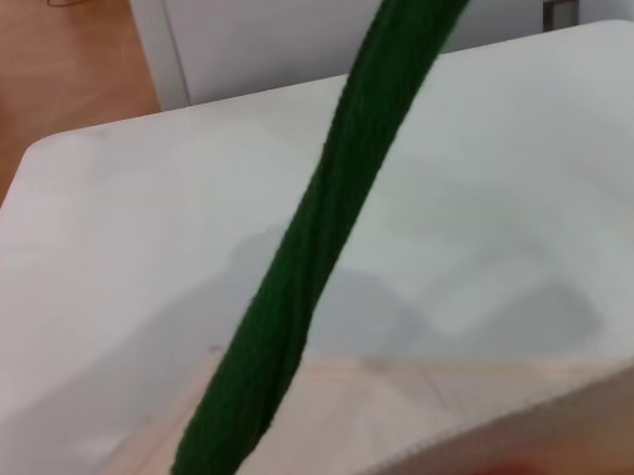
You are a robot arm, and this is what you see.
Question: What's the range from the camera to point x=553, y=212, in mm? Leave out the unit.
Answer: 484

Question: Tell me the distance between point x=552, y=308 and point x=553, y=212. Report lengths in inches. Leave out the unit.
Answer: 3.6

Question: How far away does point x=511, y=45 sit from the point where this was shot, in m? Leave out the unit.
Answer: 0.701

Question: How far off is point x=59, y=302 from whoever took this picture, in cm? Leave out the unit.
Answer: 50.3

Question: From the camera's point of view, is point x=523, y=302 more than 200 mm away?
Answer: Yes.

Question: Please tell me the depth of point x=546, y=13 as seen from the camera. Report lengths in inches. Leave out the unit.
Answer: 32.0

